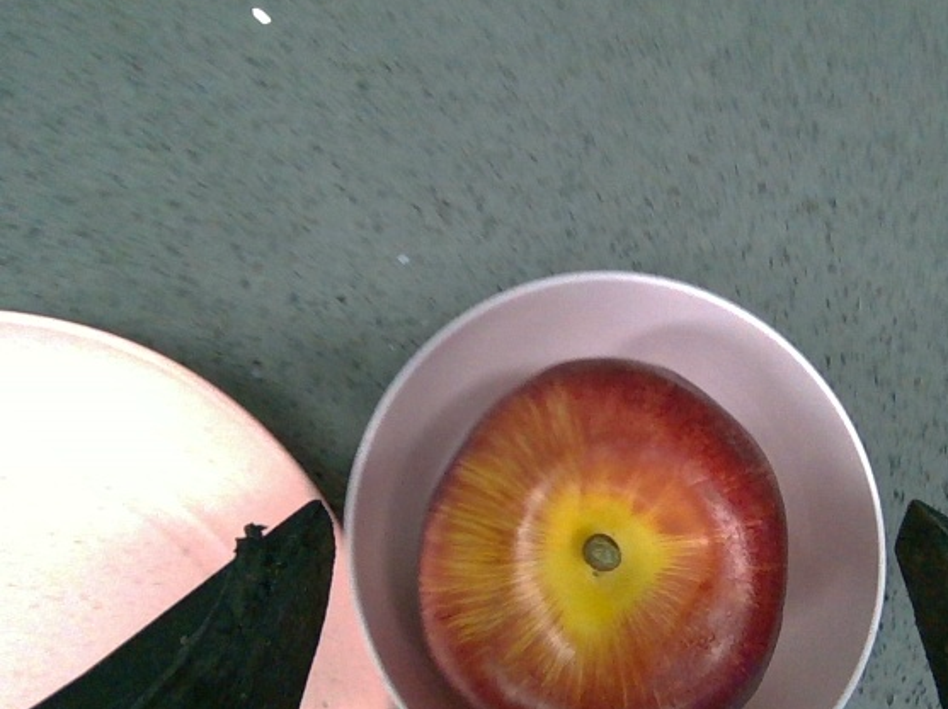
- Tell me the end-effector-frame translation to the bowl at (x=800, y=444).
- 51 millimetres right, 22 millimetres down and 56 millimetres forward.
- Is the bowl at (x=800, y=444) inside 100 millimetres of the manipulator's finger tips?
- Yes.
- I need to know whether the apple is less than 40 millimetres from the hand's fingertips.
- Yes.
